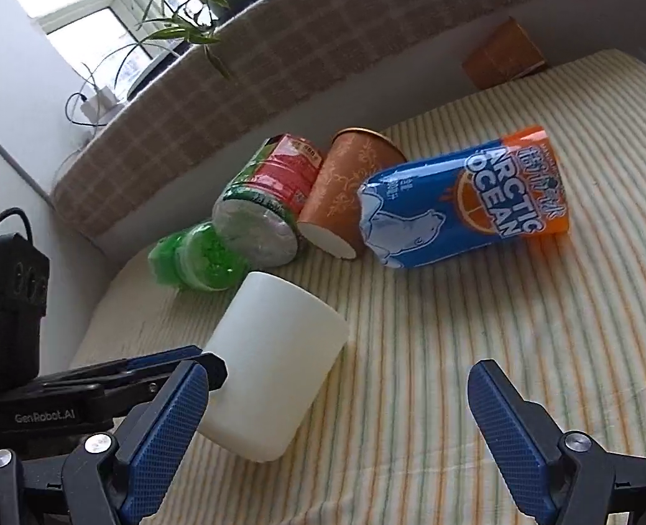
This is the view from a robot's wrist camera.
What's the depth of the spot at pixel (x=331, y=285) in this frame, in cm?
28.9 centimeters

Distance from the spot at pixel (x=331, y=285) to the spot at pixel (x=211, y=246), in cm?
12.3 centimeters

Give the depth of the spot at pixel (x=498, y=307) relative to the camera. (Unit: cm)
19.8 centimeters

